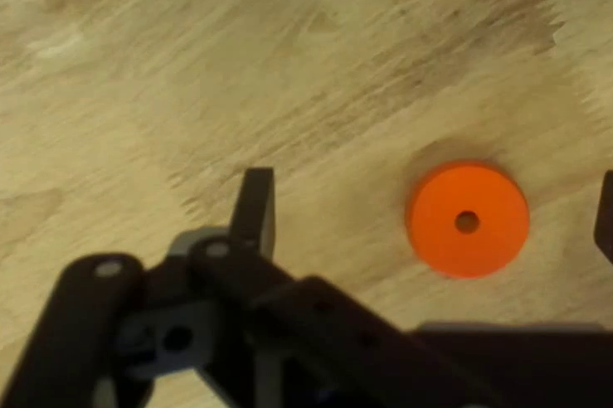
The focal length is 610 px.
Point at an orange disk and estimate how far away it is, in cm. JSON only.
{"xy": [469, 211], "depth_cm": 18.2}
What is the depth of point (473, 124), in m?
0.190
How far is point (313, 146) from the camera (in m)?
0.195
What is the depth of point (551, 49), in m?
0.186
